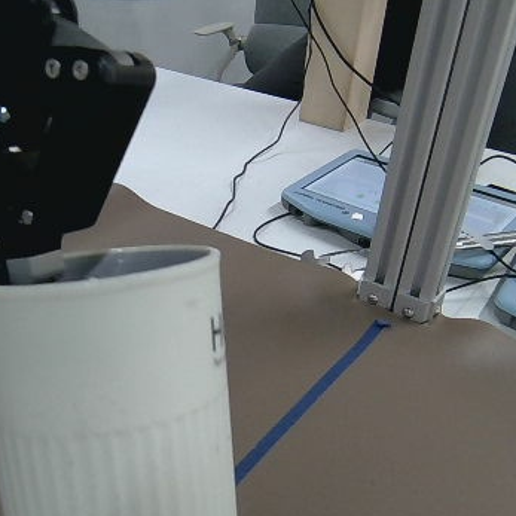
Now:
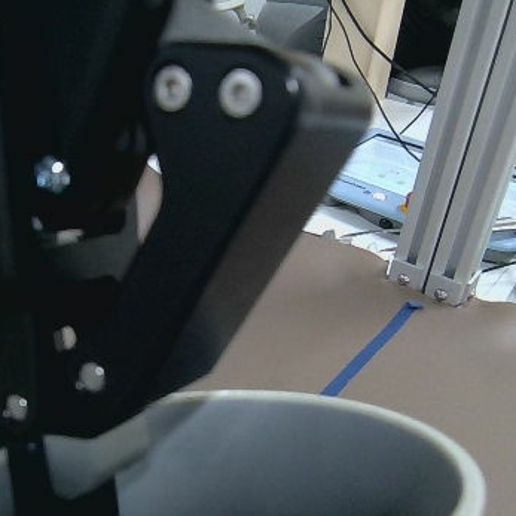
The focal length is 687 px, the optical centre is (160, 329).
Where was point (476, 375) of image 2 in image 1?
[440, 389]
